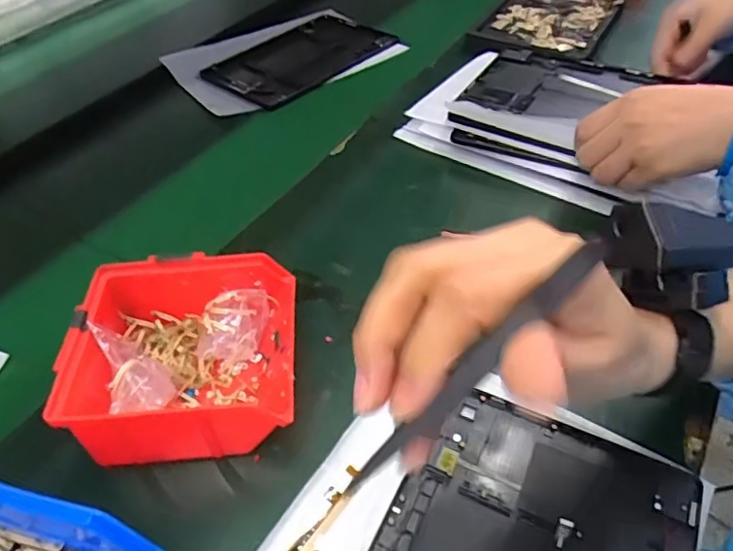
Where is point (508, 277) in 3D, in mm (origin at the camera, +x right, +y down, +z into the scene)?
(44, 1, 174)

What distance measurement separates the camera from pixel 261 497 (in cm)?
33.6

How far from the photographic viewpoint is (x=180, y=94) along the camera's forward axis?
709mm

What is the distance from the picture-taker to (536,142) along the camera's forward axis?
20.72 inches

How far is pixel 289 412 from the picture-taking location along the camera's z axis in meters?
0.323

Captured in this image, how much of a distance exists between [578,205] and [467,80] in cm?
21.7

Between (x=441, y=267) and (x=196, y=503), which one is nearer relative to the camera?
(x=441, y=267)

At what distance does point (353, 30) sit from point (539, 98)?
1.147ft

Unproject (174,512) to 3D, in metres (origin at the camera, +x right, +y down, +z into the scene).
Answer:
(-0.116, 0.143, 0.334)

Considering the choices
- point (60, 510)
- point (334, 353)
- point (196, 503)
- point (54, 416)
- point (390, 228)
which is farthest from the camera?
point (390, 228)

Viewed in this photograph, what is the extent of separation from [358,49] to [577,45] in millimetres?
289

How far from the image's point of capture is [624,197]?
48.6cm

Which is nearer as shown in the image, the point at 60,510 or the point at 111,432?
the point at 60,510

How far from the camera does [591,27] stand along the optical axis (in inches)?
28.43

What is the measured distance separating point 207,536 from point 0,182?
475mm

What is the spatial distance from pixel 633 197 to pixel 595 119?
77 mm

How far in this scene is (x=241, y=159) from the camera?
24.87 inches

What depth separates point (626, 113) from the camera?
438mm

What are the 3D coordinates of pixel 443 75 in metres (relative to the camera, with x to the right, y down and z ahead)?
(0.094, -0.245, 0.680)

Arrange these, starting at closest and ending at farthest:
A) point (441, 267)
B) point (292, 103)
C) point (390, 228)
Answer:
point (441, 267) → point (390, 228) → point (292, 103)

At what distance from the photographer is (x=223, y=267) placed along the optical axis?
15.12 inches

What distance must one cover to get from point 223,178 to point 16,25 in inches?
26.43
